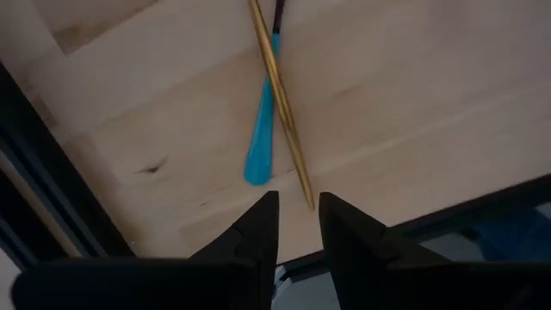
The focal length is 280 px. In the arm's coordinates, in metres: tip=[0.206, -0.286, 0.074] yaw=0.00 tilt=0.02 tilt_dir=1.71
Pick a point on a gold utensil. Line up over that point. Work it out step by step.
Gold utensil: at (280, 95)
Spot straight below the gripper: (293, 144)
Offset right in the picture: about -0.009 m
Offset up in the picture: about 0.033 m
Picture right, in the arm's axes = (cos(yaw), sin(yaw)) = (cos(0.00), sin(0.00)) = (1.000, 0.000)
Picture up, in the arm's axes = (-sin(yaw), cos(yaw)) = (0.000, 1.000)
Move = offset right * picture right + offset up * picture up = -0.009 * (1.000, 0.000) + 0.033 * (0.000, 1.000) = (-0.009, 0.033) m
Target = tip + move = (0.206, -0.286) + (-0.009, 0.033) = (0.197, -0.253) m
Distance to move = sqrt((-0.009)^2 + 0.033^2) = 0.034 m
Lined up to begin with (within 0.02 m)? 0.034 >= 0.02, so no
